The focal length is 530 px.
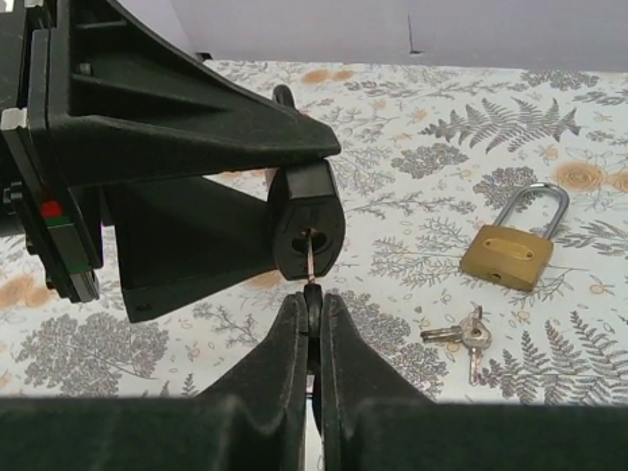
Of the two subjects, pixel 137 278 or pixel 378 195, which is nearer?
pixel 137 278

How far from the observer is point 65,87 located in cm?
14.2

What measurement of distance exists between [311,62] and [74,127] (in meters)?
0.70

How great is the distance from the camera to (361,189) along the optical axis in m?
0.52

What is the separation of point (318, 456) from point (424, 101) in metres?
0.42

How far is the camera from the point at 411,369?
1.200 feet

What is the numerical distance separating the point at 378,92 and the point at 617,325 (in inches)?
15.89

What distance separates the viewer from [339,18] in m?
0.72

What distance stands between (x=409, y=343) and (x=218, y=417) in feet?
1.18

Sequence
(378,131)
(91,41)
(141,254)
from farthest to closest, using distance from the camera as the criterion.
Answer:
(378,131) → (141,254) → (91,41)

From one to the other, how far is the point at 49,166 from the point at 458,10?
0.60m

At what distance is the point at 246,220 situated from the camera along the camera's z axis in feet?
0.68

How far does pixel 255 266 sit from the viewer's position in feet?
0.65

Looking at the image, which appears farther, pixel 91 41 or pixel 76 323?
pixel 76 323

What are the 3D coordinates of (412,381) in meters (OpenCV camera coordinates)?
(0.067, 0.099, 0.359)

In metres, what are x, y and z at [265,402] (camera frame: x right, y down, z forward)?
(-0.007, 0.024, 0.077)

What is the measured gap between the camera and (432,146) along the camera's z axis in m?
0.54

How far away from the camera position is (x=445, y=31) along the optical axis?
652 millimetres

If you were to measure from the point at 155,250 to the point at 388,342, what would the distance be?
9.17 inches

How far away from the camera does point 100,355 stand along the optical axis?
1.482 feet

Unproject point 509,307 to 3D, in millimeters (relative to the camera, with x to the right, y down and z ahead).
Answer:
(142, 52, 381)

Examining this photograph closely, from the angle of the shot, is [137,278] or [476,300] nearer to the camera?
[137,278]

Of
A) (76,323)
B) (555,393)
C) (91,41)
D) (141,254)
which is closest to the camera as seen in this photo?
(91,41)
